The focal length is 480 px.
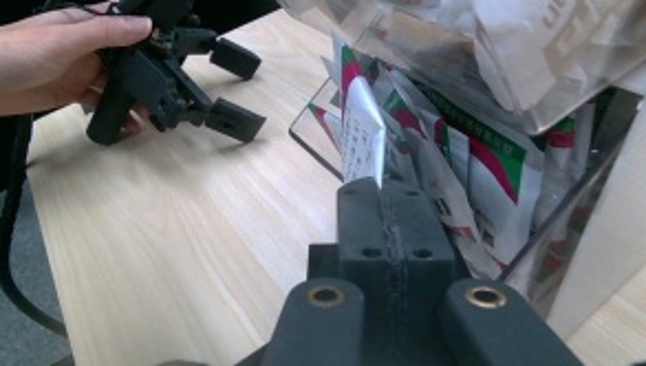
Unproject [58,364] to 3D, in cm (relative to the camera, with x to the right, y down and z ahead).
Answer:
(-23.6, 16.3, 43.0)

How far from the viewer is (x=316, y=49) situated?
455mm

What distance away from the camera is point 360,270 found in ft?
0.258

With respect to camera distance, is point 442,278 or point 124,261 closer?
point 442,278

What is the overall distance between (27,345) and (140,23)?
3.731ft

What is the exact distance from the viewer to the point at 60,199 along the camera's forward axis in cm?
36.1

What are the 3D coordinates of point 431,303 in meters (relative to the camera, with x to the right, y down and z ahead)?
(0.018, 0.020, 0.079)

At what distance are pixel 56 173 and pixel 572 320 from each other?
378 mm

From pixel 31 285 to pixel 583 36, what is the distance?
4.701 ft

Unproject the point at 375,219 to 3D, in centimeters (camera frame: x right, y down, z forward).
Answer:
(1.0, 0.7, 9.2)

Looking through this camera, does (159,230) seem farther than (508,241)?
Yes

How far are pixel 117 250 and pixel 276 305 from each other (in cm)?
12.2

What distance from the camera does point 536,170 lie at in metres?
0.150

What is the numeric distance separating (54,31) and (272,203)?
0.572 feet

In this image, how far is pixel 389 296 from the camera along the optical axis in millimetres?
80

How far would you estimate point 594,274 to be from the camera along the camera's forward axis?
0.183 metres

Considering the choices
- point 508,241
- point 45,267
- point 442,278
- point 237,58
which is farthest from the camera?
point 45,267

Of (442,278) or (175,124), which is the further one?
(175,124)

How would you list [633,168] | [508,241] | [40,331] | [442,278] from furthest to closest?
[40,331] > [508,241] > [633,168] > [442,278]

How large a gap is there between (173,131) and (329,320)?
364mm

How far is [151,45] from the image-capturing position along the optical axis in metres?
0.335

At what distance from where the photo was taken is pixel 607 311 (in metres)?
0.214

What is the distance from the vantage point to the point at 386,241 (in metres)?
0.085
